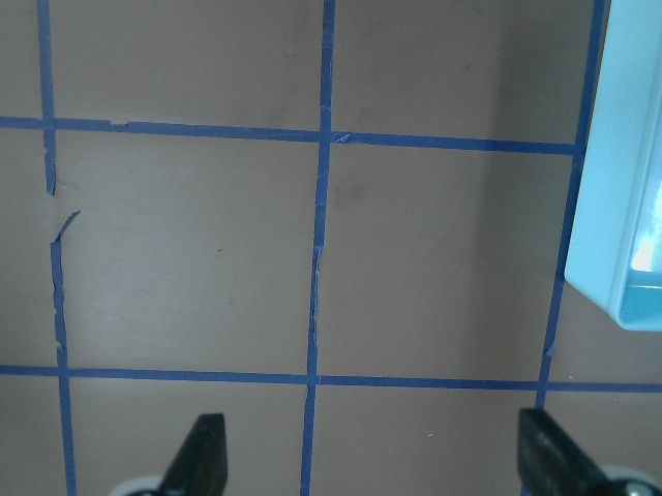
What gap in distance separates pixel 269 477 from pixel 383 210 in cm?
30.8

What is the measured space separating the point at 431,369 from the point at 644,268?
23.1 centimetres

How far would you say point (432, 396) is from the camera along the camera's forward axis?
19.55 inches

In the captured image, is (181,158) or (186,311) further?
(186,311)

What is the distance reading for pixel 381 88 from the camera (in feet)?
1.41

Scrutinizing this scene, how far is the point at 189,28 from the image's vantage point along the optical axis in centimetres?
41.4

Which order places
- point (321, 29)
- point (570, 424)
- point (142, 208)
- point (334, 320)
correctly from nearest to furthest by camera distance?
point (321, 29), point (142, 208), point (334, 320), point (570, 424)

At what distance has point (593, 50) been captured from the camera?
429 mm

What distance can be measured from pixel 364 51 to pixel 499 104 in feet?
0.43

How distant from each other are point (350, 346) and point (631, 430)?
32.0cm

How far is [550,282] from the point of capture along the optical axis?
0.47m

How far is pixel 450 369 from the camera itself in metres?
0.49

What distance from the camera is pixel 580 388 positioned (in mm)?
500

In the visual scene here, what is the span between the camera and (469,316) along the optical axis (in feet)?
1.57

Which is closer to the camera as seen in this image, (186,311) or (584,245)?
(584,245)

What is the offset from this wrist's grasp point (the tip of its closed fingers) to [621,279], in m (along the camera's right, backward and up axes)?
(0.214, -0.216, 0.033)

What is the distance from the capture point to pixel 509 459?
51.6 cm

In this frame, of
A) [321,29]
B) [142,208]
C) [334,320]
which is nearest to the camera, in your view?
[321,29]

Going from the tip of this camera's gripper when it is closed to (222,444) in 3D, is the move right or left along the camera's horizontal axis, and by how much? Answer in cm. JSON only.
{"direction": "left", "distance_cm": 4.4}

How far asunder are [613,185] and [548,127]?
82 mm

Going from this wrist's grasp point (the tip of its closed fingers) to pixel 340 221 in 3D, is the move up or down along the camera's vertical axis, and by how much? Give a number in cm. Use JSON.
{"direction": "up", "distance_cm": 8.3}

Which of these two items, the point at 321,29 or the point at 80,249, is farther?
the point at 80,249

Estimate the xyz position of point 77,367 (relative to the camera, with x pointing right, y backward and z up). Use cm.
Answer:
(-25.4, -47.7, -11.9)

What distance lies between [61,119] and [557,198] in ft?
1.51

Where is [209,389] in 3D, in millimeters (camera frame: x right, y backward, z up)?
(-125, -486, -143)

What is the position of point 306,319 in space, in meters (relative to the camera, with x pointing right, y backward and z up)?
(-0.026, -0.474, -0.071)

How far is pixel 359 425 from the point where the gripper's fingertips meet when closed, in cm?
36.4
